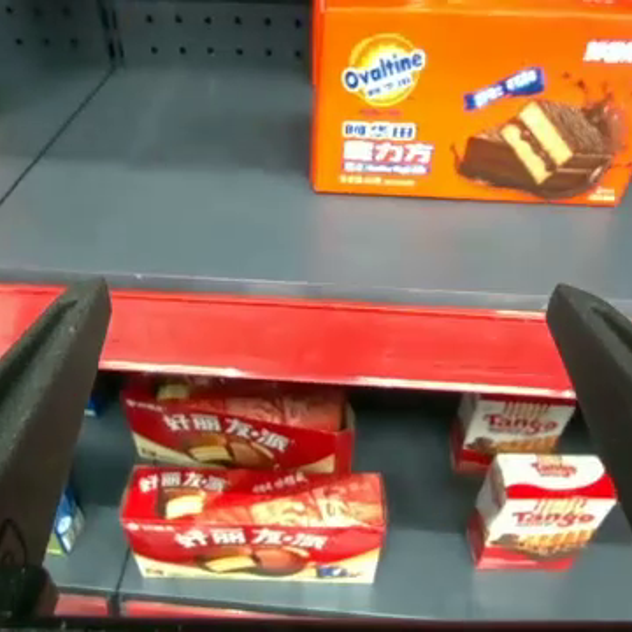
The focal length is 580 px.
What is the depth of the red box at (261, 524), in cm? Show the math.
Physical size ≈ 23.3 cm
Opposite edges: (121, 520), (384, 528)
Size in the image = √((384 - 121)² + (528 - 520)²) = 263 px
Depth = focal length × physical size / size in the image = 580 × 23.3 / 263 = 51.4 cm
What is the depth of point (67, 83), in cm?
45.4
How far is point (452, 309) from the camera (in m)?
0.264
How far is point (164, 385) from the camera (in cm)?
60.0
